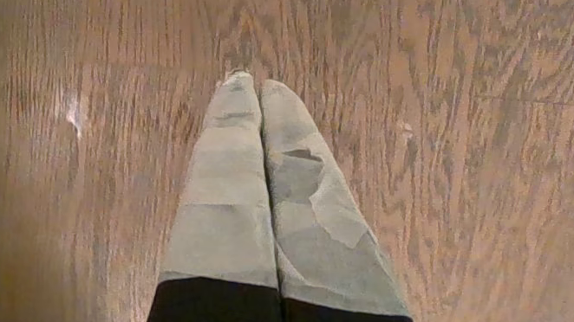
The distance between the camera and the spot at 95,257 comes out to 550 mm.
The camera is separated from the spot at 400,259 by 610 mm.
The straight-line distance between the spot at 400,259 and the spot at 59,23 is 419 mm.
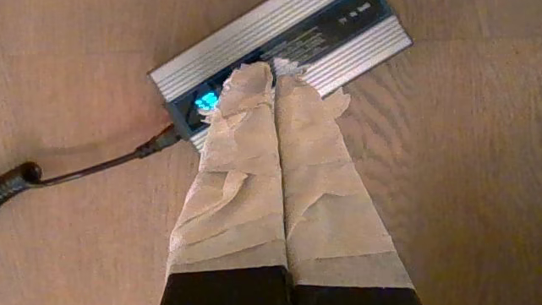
The distance between the camera and the spot at 540,105 comes out to 571 mm.
The camera is separated from the spot at 528,226 by 596 mm.
The straight-line distance between the spot at 419,52 and the spot at 528,226 is 213 mm.
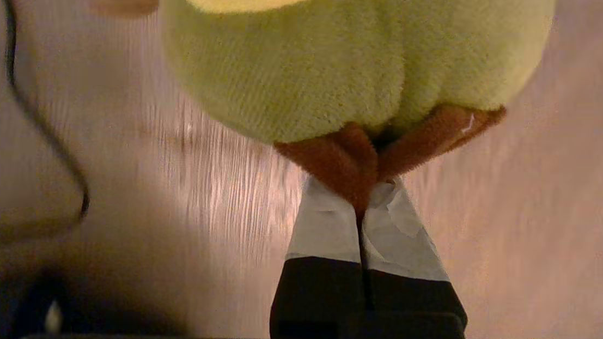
The distance between the camera and the spot at 201,202 comes out to 547 mm.
The camera is separated from the spot at 182,112 by 481 mm.
The straight-line distance between the spot at 86,101 and the spot at 473,259 is 698 mm.
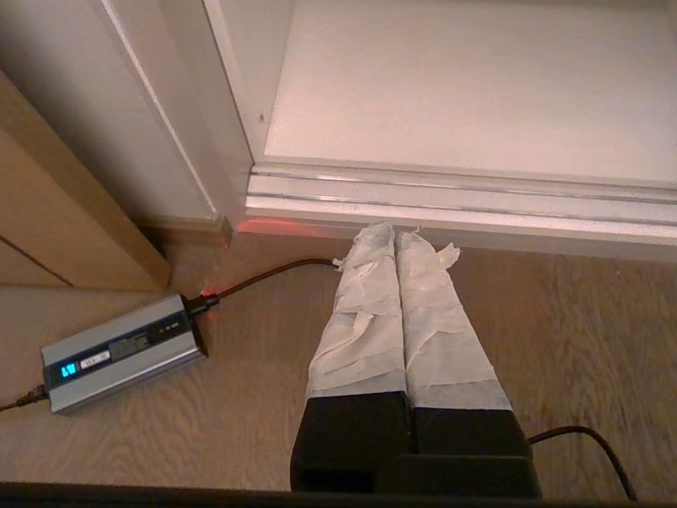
The distance between the camera and the spot at 288,376 comes out to 709 mm.
The camera is separated from the spot at 68,121 by 564 mm.
The straight-line distance between the spot at 379,108 and the spot at 68,121 is 499 mm.
